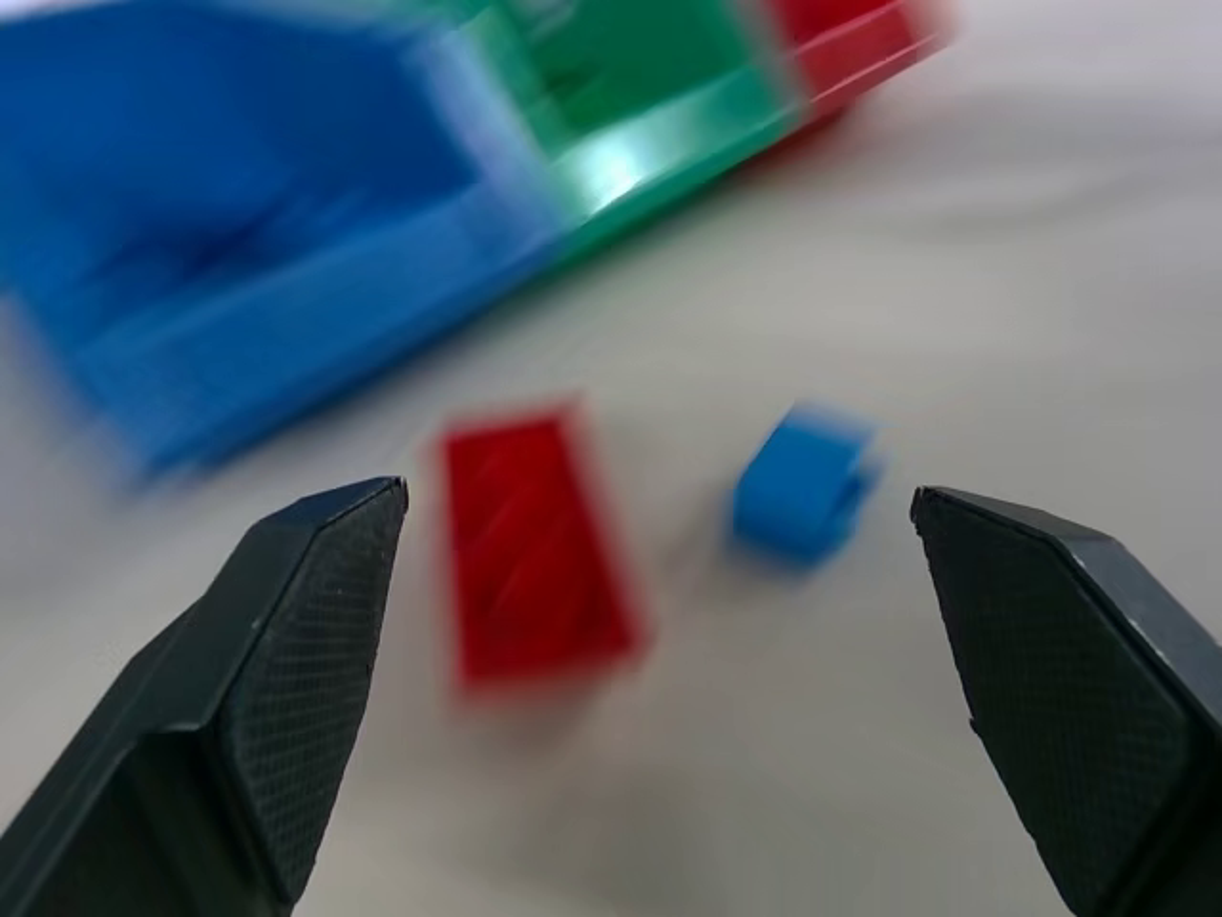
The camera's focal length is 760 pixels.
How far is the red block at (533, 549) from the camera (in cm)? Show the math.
True size ≈ 3.1 cm
Edges: (448, 557), (615, 543)
Size in pixels = √((615 - 448)² + (557 - 543)²) = 168 px
Depth = focal length · true size / size in pixels = 760 · 3.1 / 168 = 14.0 cm
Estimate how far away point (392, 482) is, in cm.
9.6
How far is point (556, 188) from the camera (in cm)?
21.0
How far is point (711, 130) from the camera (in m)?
0.246
